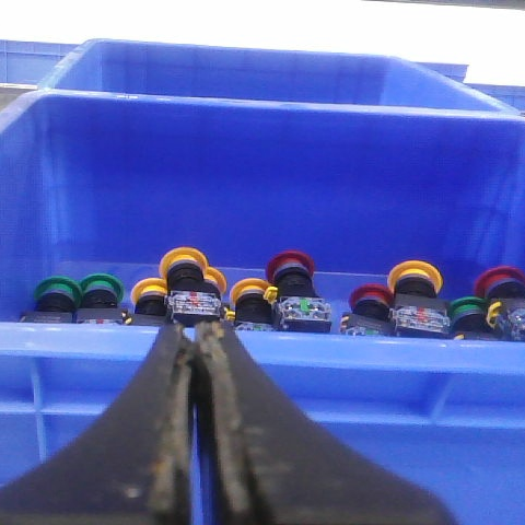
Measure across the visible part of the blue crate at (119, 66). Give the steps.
Physical size ≈ 43.8 cm
Edge pixels: (59, 63), (465, 87)
Size in the image = √((465 − 59)² + (87 − 63)²) = 407 px
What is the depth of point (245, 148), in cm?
46.0
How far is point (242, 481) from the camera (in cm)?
6.8
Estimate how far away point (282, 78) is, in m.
0.75
